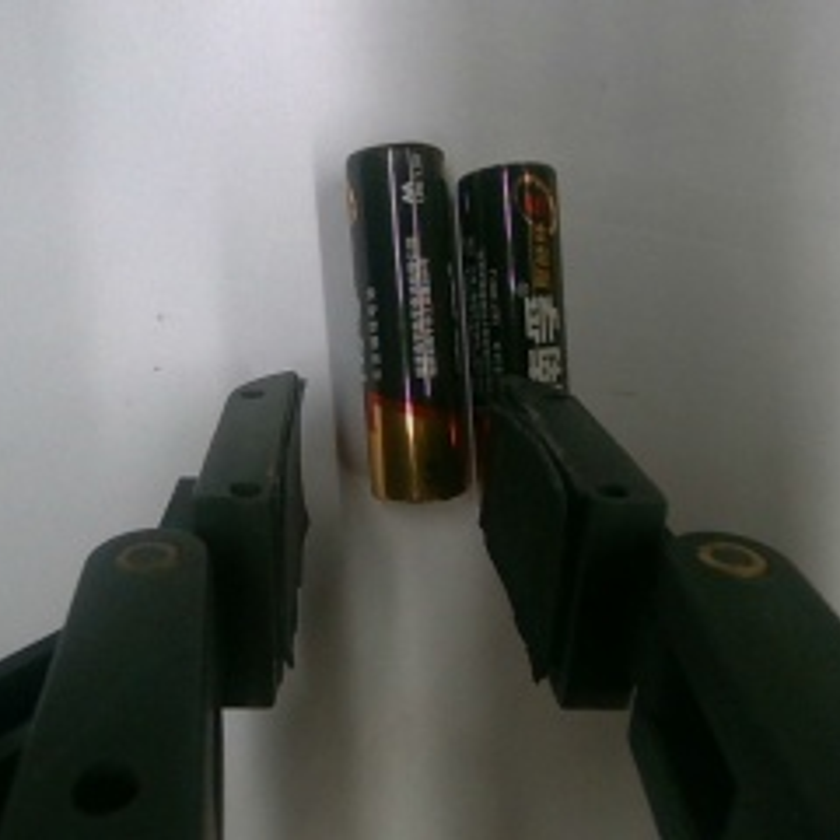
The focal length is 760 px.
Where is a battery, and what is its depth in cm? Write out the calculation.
Pixel: (400, 208)
Endpoints: (395, 144), (424, 500)
Apparent size = √((424 - 395)² + (500 - 144)²) = 357 px
Real size ≈ 4.7 cm
Depth = focal length × real size / apparent size = 760 × 4.7 / 357 = 10.0 cm
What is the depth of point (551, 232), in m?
0.104
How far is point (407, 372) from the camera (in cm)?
10.3
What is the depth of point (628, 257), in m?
0.119
